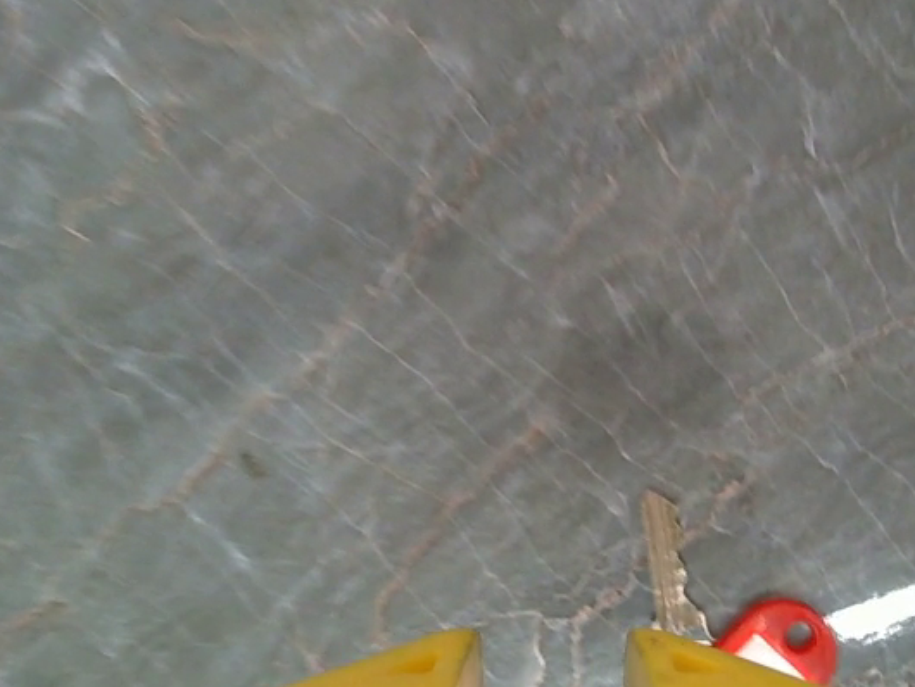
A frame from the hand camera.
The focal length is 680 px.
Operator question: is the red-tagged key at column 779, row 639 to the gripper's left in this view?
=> No
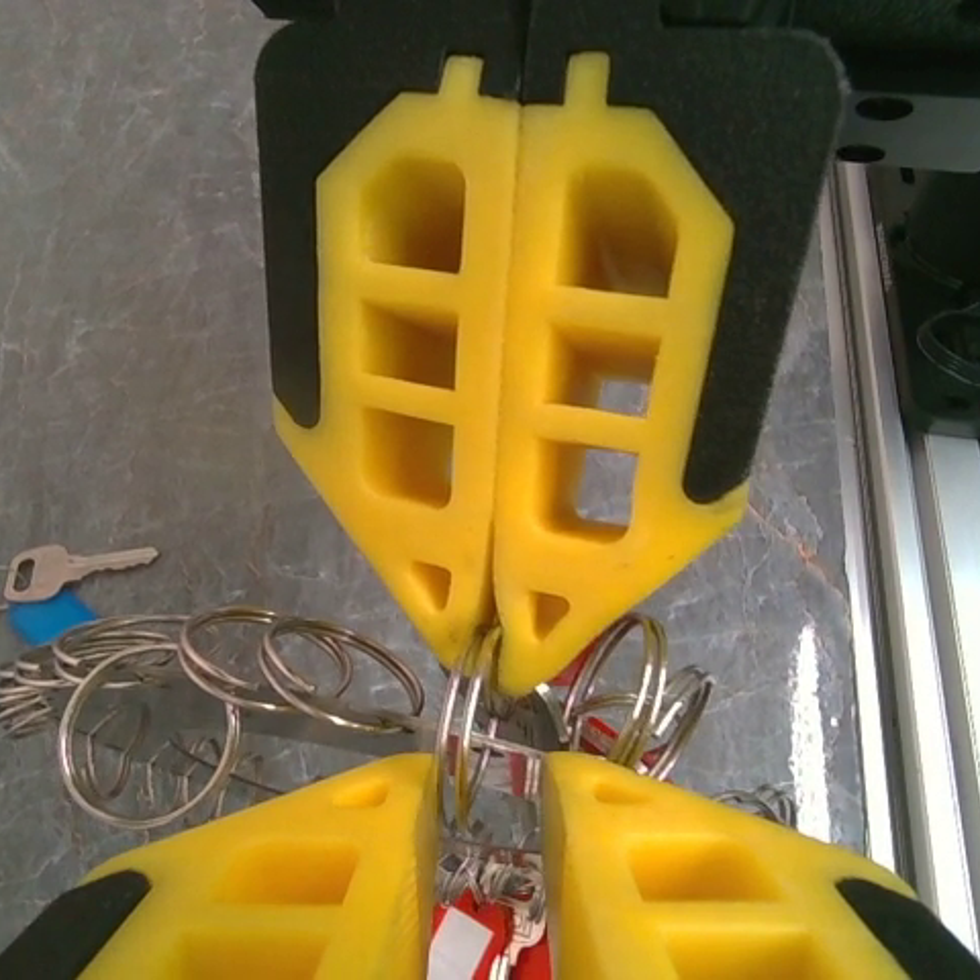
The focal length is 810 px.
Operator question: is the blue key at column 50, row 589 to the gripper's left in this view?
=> Yes
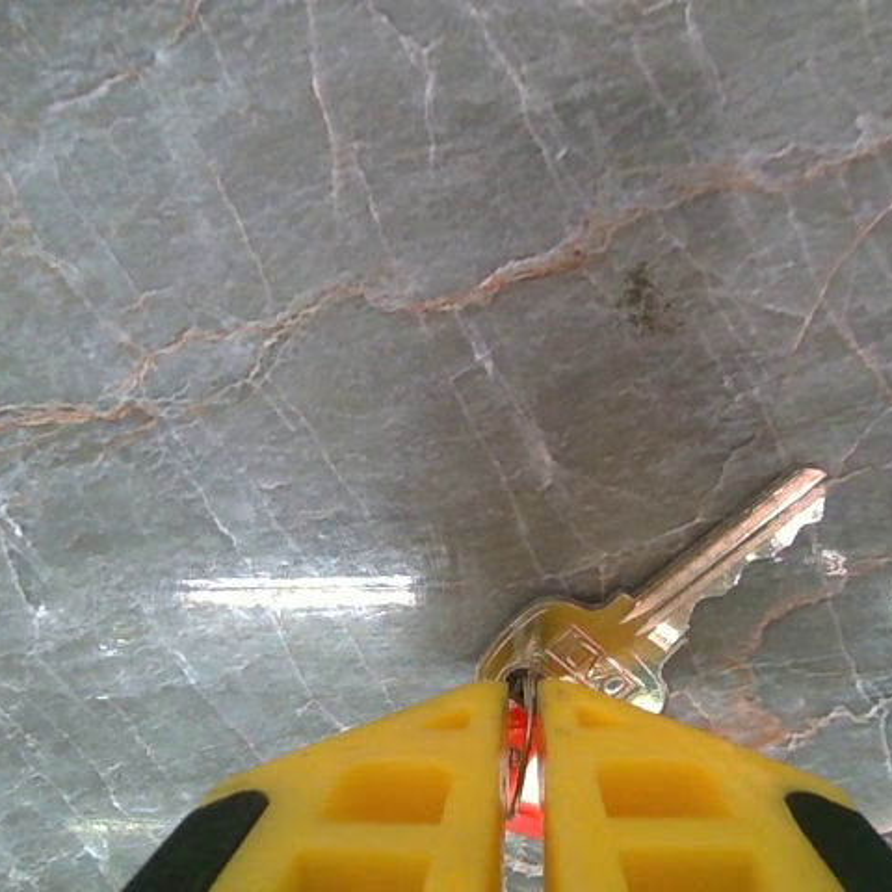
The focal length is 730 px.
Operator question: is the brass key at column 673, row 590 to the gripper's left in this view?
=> No
